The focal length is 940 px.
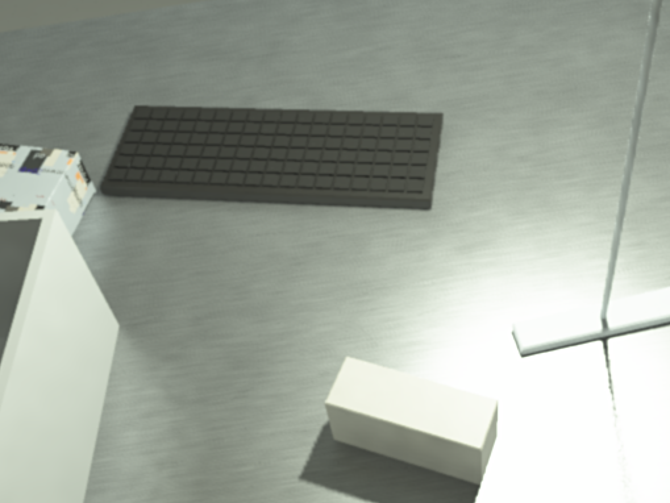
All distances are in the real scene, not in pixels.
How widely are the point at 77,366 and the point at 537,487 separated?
1.306 feet

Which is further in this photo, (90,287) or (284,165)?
(284,165)

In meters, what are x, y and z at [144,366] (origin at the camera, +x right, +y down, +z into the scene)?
(-0.178, 0.107, 0.877)

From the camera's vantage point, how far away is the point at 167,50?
117.3 centimetres

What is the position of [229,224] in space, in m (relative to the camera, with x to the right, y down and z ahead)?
(-0.109, -0.028, 0.977)

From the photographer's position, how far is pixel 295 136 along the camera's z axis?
102.3 centimetres

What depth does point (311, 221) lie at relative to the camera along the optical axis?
0.965 m

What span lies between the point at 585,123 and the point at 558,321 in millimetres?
271

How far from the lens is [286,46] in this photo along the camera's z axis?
3.770 feet

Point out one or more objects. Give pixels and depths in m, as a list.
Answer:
- block (413, 419): 0.735 m
- keyboard (278, 156): 1.007 m

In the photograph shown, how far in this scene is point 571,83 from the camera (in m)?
1.046

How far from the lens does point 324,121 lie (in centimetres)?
103.2

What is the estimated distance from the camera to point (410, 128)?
100.9 centimetres

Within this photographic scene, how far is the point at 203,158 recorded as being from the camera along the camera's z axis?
1.019 meters

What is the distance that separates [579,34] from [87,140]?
0.583 metres

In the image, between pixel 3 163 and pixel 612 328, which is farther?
pixel 3 163

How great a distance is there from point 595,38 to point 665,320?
0.402m
